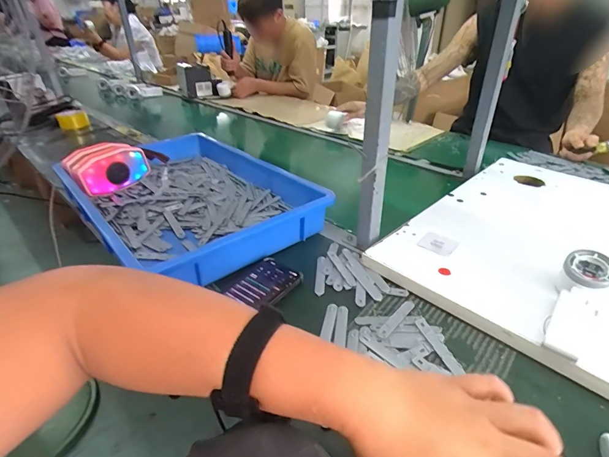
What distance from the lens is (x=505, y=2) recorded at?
0.705 metres

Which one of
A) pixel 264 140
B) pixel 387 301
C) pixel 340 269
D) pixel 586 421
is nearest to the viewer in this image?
pixel 586 421

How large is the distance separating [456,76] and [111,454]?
2665mm

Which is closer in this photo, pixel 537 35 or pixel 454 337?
pixel 454 337

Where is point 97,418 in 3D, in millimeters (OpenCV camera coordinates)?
(-641, 590, 1115)

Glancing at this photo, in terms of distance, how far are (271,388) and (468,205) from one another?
0.620 metres

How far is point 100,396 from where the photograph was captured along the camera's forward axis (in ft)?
3.781

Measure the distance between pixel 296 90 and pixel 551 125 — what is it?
3.528ft

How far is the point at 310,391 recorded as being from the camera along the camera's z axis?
253 mm

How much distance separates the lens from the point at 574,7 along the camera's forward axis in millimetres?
1031

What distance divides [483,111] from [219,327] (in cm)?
81.0

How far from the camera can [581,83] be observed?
114.2 centimetres

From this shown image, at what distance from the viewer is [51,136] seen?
1313 millimetres

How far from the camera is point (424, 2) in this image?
1.543 meters

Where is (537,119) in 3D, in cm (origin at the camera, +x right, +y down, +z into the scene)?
(81.4, -38.1, 125.9)

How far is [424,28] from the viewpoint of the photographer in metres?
1.596

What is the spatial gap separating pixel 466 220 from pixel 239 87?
132.5cm

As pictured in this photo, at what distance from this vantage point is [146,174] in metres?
0.844

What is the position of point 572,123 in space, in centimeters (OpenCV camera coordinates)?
(82.0, -32.1, 109.9)

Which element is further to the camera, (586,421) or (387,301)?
(387,301)

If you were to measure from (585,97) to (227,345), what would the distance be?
139.5 centimetres

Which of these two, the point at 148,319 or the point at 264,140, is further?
the point at 264,140

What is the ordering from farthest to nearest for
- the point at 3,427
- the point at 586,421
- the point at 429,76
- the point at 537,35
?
the point at 429,76, the point at 537,35, the point at 586,421, the point at 3,427
